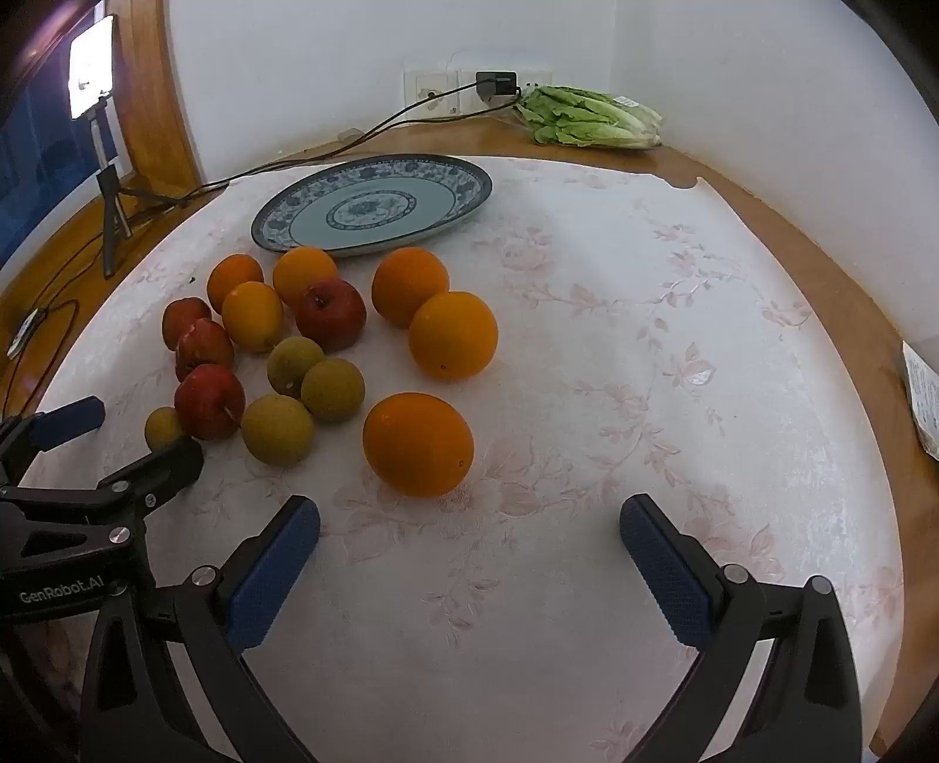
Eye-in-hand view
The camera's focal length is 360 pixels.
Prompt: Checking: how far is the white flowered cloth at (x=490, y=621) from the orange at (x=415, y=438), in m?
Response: Approximately 0.060 metres

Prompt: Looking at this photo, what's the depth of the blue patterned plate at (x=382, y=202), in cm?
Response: Approximately 23.8 centimetres

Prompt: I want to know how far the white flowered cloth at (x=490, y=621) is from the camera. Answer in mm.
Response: Approximately 94 millimetres

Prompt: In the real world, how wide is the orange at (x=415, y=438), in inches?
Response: Approximately 1.4 inches

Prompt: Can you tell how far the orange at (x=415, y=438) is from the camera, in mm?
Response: Approximately 101 millimetres

